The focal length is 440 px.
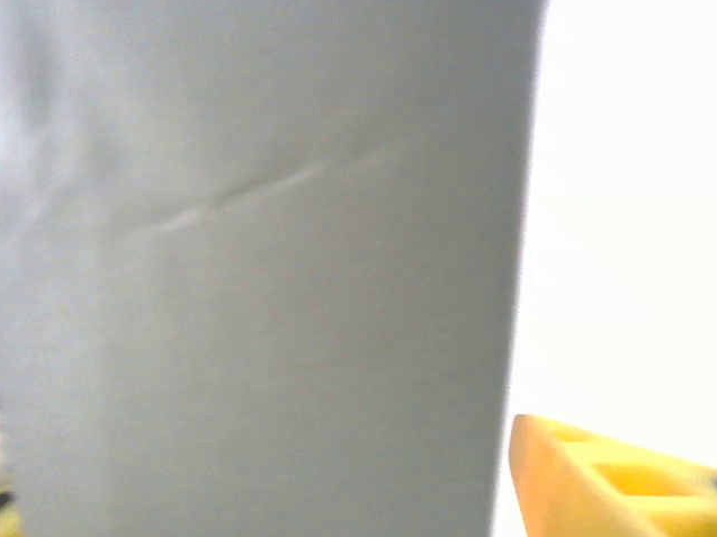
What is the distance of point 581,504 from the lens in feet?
0.19

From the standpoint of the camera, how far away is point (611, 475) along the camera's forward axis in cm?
7.3

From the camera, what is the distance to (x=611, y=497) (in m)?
0.06

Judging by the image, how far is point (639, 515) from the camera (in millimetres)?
59

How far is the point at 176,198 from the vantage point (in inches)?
5.75

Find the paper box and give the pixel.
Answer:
(269, 280)

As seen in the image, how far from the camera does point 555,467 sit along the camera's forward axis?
68 mm
